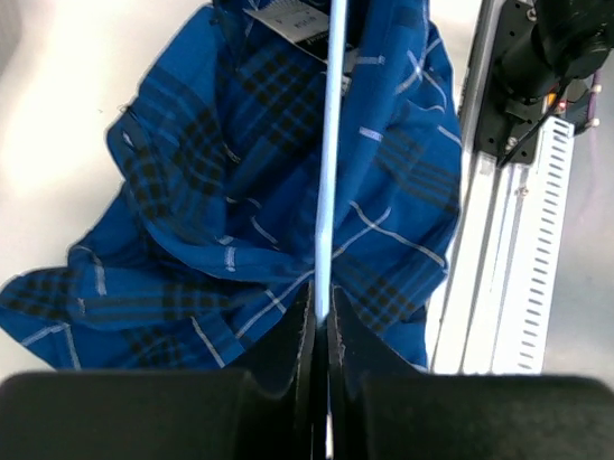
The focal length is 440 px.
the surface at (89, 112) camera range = 39.5 centimetres
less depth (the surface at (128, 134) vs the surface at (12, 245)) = the surface at (128, 134)
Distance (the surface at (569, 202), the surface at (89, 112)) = 49.5 centimetres
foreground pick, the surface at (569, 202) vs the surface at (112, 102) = the surface at (112, 102)
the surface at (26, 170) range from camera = 37.5 centimetres
